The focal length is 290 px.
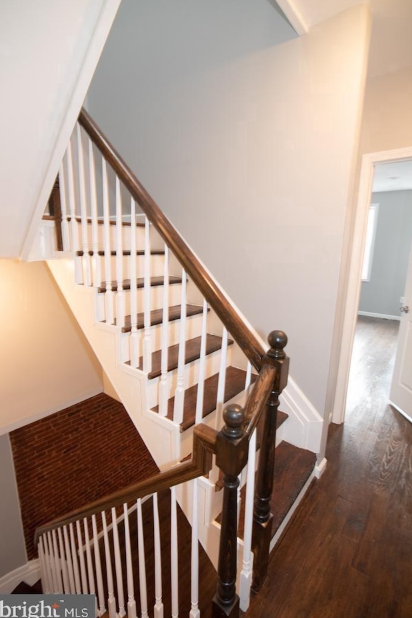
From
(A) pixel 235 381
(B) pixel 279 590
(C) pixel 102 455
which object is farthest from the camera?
(C) pixel 102 455

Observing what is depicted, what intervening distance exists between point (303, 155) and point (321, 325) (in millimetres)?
1056

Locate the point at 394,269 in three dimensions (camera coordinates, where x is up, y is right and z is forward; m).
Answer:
(0.82, 3.91, 6.11)

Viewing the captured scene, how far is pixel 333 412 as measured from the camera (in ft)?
8.31

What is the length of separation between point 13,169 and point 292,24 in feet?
5.62

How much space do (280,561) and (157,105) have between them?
129 inches

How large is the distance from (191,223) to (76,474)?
11.4 ft

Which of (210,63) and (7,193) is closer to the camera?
(7,193)

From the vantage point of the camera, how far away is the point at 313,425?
193cm

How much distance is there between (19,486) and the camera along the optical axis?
3446mm

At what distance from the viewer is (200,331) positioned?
2.25 m

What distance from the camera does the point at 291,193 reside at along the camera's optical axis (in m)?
1.87

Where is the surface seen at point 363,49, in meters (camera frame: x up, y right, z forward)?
(1.36, 0.82, 1.54)

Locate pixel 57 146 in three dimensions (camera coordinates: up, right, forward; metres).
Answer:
(0.82, -0.75, 1.48)

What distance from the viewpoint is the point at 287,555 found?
1.46 m

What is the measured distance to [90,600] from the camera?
127cm

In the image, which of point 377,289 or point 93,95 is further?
point 377,289

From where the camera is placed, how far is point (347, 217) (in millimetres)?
1713

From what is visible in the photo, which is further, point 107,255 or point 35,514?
point 35,514

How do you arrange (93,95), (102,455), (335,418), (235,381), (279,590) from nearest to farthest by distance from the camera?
1. (279,590)
2. (235,381)
3. (335,418)
4. (93,95)
5. (102,455)

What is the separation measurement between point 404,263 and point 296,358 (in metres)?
5.37

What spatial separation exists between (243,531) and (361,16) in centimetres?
264

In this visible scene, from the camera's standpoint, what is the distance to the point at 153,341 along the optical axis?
6.08 ft
